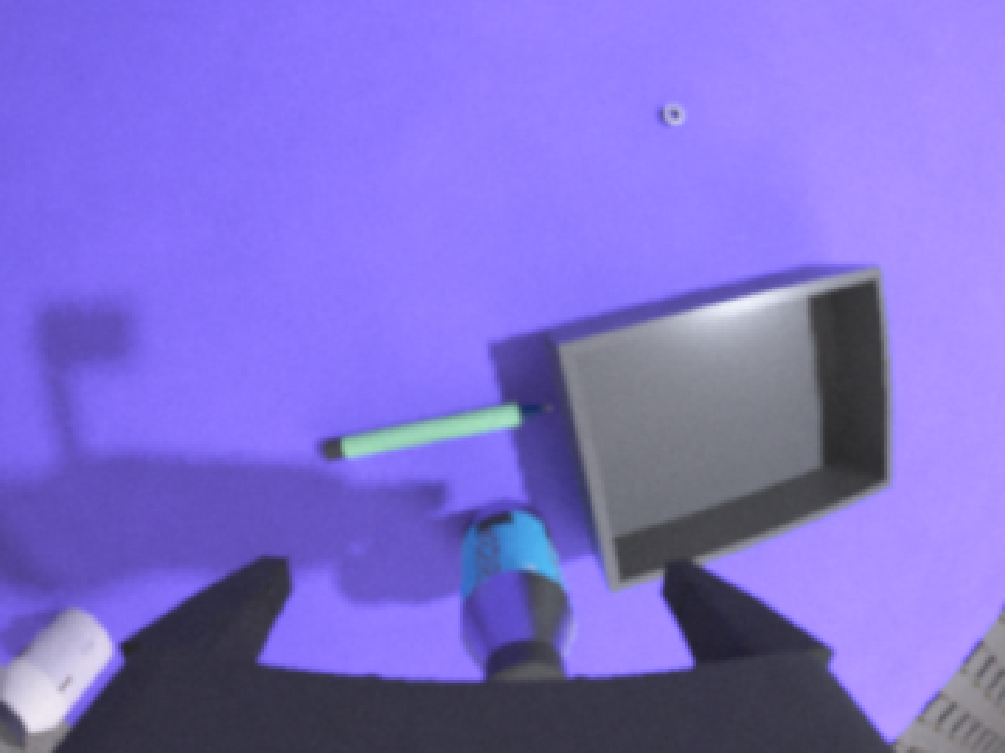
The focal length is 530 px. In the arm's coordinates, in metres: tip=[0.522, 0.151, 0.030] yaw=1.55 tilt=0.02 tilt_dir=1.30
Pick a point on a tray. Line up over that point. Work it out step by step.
Tray: at (728, 417)
Where the gripper would land: (473, 449)
Error right in the image ≈ 0.133 m
Error up in the image ≈ 0.018 m
Image right, in the arm's axes = (cos(yaw), sin(yaw)) = (cos(1.55), sin(1.55)) = (0.021, 1.000)
Image up, in the arm's axes = (-sin(yaw), cos(yaw)) = (-1.000, 0.021)
Move = error right · image right + error up · image up = 0.133 · (0.021, 1.000) + 0.018 · (-1.000, 0.021) = (-0.015, 0.133) m
New position = tip + move = (0.522, 0.151) + (-0.015, 0.133) = (0.507, 0.284) m
Length of the move = √((-0.015)² + 0.133²) = 0.134 m
Already lined up (within 0.02 m)? 0.134 ≥ 0.02, so no
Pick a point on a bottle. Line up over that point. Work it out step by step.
Bottle: at (515, 594)
Where the gripper would land: (473, 449)
Error right in the image ≈ 0.015 m
Error up in the image ≈ -0.028 m
Image right, in the arm's axes = (cos(yaw), sin(yaw)) = (cos(1.55), sin(1.55)) = (0.021, 1.000)
Image up, in the arm's axes = (-sin(yaw), cos(yaw)) = (-1.000, 0.021)
Move = error right · image right + error up · image up = 0.015 · (0.021, 1.000) + (-0.028) · (-1.000, 0.021) = (0.028, 0.014) m
New position = tip + move = (0.522, 0.151) + (0.028, 0.014) = (0.550, 0.165) m
Length of the move = √(0.028² + 0.014²) = 0.031 m
Already lined up (within 0.02 m)? 0.031 ≥ 0.02, so no
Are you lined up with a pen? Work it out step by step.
Pen: at (430, 431)
Where the gripper would land: (473, 449)
Error right in the image ≈ -0.020 m
Error up in the image ≈ 0.013 m
Image right, in the arm's axes = (cos(yaw), sin(yaw)) = (cos(1.55), sin(1.55)) = (0.021, 1.000)
Image up, in the arm's axes = (-sin(yaw), cos(yaw)) = (-1.000, 0.021)
Move = error right · image right + error up · image up = -0.020 · (0.021, 1.000) + 0.013 · (-1.000, 0.021) = (-0.013, -0.020) m
New position = tip + move = (0.522, 0.151) + (-0.013, -0.020) = (0.509, 0.131) m
Length of the move = √((-0.013)² + (-0.020)²) = 0.024 m
Lined up (within 0.02 m)? 0.024 ≥ 0.02, so no
